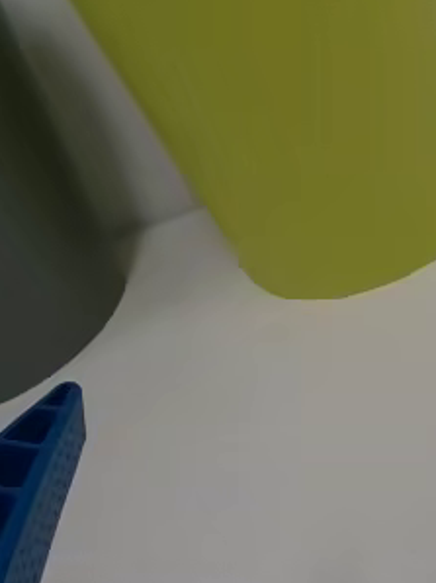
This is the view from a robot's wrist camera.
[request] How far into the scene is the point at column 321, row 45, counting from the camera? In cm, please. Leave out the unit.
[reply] 33.3
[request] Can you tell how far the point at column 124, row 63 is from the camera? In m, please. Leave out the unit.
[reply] 0.372
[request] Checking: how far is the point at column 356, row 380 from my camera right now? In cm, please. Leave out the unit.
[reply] 35.8
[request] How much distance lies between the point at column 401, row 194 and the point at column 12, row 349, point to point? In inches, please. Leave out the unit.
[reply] 9.6
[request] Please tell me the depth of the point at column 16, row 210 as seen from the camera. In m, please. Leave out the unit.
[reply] 0.442
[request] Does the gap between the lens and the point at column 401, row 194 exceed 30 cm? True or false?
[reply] True
